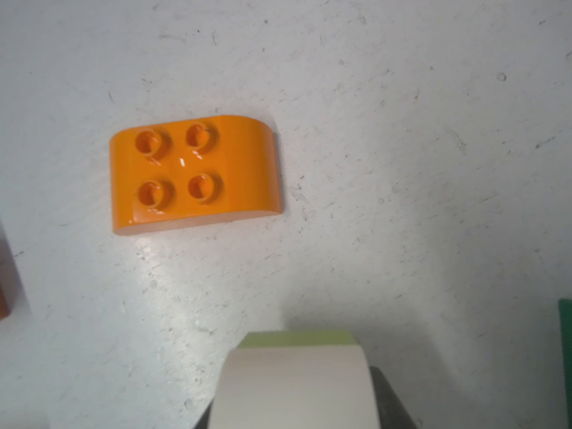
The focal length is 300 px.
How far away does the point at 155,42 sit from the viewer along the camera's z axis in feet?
0.403

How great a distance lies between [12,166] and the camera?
0.116m

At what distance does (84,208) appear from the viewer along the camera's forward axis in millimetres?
114

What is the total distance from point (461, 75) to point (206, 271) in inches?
4.90

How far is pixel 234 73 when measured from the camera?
0.397 feet

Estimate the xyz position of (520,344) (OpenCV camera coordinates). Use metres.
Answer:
(0.084, 0.043, 0.107)

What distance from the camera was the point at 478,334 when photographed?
108 mm

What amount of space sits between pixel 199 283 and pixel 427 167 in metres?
0.097

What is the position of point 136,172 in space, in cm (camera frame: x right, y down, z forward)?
(-5.1, -1.3, 9.9)

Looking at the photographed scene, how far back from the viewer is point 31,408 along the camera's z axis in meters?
0.104

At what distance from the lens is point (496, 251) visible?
0.112 m

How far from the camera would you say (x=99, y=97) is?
0.393 feet

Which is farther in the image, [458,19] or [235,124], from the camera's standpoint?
[458,19]

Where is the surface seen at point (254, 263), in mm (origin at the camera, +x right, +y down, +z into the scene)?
(-12, 17, 111)

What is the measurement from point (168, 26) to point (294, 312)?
0.398 feet

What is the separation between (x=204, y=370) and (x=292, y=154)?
3.24 inches

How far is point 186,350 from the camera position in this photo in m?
0.107

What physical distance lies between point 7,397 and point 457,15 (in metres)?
0.223

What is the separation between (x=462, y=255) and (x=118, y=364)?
0.132m

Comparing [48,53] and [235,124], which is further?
[48,53]
